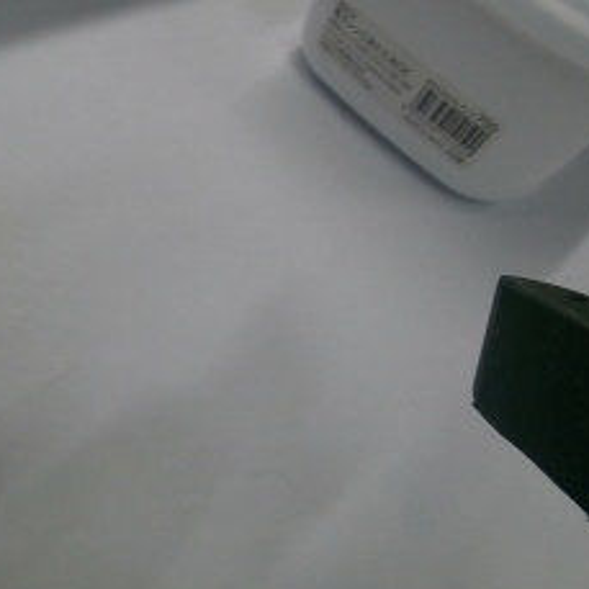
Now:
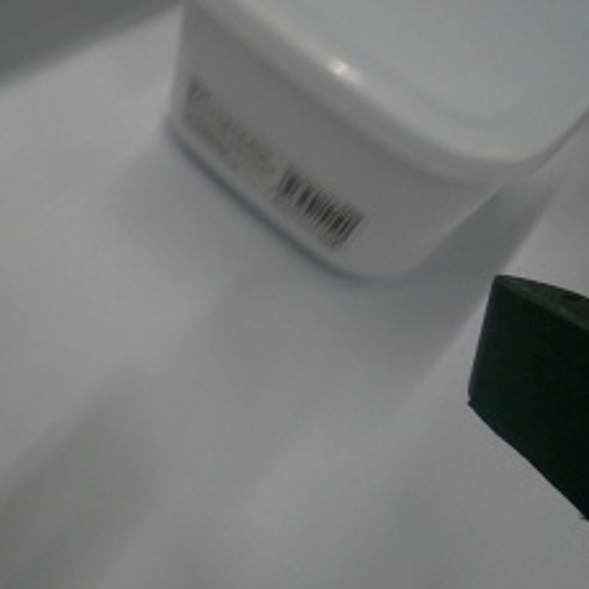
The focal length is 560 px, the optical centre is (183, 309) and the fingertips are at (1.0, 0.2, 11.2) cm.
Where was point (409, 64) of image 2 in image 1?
out of view
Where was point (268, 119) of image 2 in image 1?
[416, 31]
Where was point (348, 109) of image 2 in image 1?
[509, 6]
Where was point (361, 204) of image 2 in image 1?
[499, 111]
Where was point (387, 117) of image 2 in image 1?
[547, 12]
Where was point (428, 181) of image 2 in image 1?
[576, 80]
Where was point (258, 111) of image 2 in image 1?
[406, 25]
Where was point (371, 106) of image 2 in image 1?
[533, 3]
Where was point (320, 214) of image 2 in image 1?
[452, 128]
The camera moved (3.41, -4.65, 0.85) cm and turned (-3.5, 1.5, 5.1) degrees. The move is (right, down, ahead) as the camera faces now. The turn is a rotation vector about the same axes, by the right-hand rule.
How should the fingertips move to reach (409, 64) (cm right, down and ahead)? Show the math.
Same point in image 1: out of view, so can't triangulate
Estimated depth ≈ 13.5 cm
Right of the camera = (x - centre x) * depth / focal length = (409 - 183) * 13.5 / 560 = 5.4 cm
Down from the camera = (y - centre y) * depth / focal length = (64 - 309) * 13.5 / 560 = -5.9 cm
From the fingertips = (right, down, depth) - fingertips = (5.4, -5.9, 13.5) - (1.0, 0.2, 11.2) = (4.4, -6.1, 2.3) cm
Would the fingertips close on that exact spot? no
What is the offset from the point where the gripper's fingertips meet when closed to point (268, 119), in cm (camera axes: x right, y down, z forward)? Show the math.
Same point in image 1: (416, 31)
Lens distortion: small
With the camera's turn undone = (416, 31) rotated by (3.5, -1.5, -5.1) degrees = (379, -30)
Shift in y = -30 - 119 = -149 px
Pixels from centre = -30 - 309 = -339 px
Depth = (focal length * move down - pixels from centre * move ahead) / shift = (560 * (-4.65) - (-339) * 0.85) / (-149) = (-2604 - (-288.15)) / (-149) = -2315.85 / (-149) = 15.5 cm
Right of the camera = (x - centre x) * depth / focal length = (268 - 183) * 15.5 / 560 = 2.4 cm
Down from the camera = (y - centre y) * depth / focal length = (119 - 309) * 15.5 / 560 = -5.3 cm
From the fingertips = (right, down, depth) - fingertips = (2.4, -5.3, 15.5) - (1.0, 0.2, 11.2) = (1.4, -5.5, 4.3) cm
Would the fingertips close on that exact spot? no
